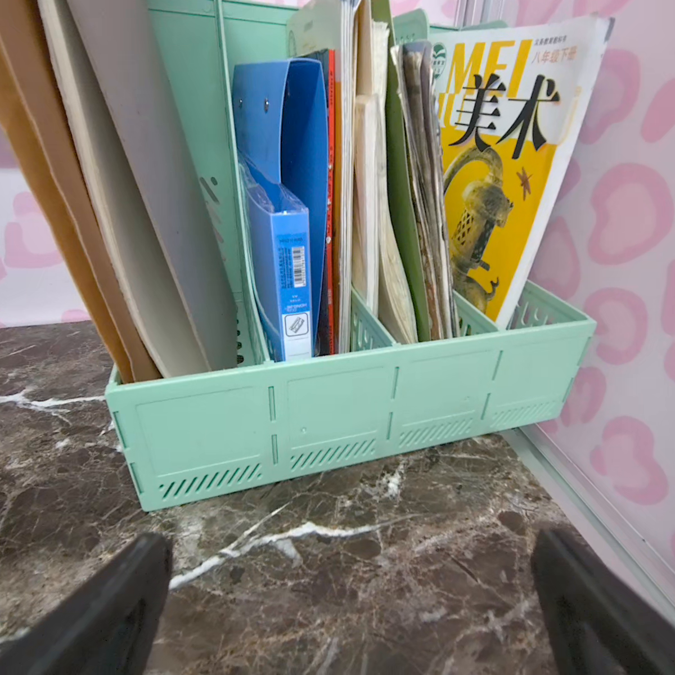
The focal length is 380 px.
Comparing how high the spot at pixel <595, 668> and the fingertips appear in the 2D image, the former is lower.
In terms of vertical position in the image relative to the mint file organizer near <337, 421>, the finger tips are further down.
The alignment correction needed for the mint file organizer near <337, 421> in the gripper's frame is 1 cm left and 7 cm down.
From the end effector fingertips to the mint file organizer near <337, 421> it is 15 cm.
